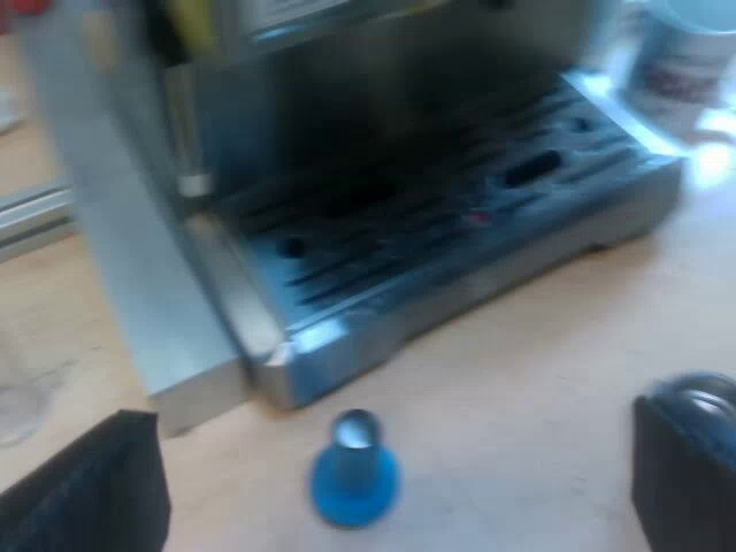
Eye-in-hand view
1. distance from camera to the surface at (5, 238)?
A: 48 centimeters
B: 24 centimeters
C: 94 centimeters
D: 12 centimeters
A: 48 centimeters
2. Give the depth of the surface at (138, 198) relative to the camera.
A: 45 centimeters
B: 84 centimeters
A: 45 centimeters
3. Based on this photo, what's the distance between the surface at (483, 130) and the mug at (688, 52)?
A: 16 centimeters
B: 10 centimeters
A: 16 centimeters
4. the mug at (688, 52) further than 70 centimeters from cam
A: Yes
B: No
B: No
5. What's the distance between the surface at (673, 529) and the surface at (138, 198)?
A: 78 centimeters
B: 41 centimeters
B: 41 centimeters
6. As seen in the photo, which lies farther from the camera: the surface at (10, 309) or the surface at (422, 535)?
A: the surface at (10, 309)
B: the surface at (422, 535)
A: the surface at (10, 309)
7. From where this photo was taken, how far away is the surface at (673, 529)?
A: 5 centimeters
B: 11 centimeters
B: 11 centimeters
